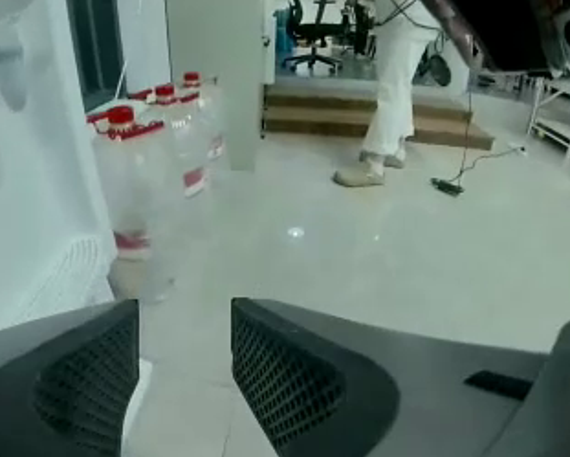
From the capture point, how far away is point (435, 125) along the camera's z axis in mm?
2127

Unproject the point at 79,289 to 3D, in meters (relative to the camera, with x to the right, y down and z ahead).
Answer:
(-0.206, 0.075, 0.240)

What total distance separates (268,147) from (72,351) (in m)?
1.805

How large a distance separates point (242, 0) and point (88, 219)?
1.172m

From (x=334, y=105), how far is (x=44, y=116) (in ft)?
7.662

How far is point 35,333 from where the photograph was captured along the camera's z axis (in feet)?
0.193

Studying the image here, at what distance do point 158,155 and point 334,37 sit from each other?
352.2cm

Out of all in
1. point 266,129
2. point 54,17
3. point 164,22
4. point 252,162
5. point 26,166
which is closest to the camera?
point 54,17

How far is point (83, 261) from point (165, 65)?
3.958ft

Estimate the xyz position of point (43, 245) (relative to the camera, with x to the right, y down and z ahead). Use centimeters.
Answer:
(-24.1, 3.0, 21.6)

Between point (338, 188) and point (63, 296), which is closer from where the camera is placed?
point (63, 296)

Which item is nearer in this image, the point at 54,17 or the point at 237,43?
the point at 54,17

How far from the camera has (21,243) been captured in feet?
0.612

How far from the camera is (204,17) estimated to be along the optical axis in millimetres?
967

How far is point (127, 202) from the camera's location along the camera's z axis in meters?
0.538

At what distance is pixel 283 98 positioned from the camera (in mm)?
2201

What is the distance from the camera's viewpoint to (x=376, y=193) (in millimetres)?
1388

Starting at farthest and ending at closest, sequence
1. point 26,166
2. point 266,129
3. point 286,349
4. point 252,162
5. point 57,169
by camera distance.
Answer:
point 266,129
point 252,162
point 57,169
point 26,166
point 286,349

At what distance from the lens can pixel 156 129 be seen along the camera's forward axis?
530 mm

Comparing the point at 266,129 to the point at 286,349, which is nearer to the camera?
the point at 286,349

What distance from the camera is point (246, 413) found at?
1.840 ft

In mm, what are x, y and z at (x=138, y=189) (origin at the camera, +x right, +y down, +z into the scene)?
(-310, -75, 533)

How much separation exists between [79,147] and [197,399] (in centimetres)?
57.1
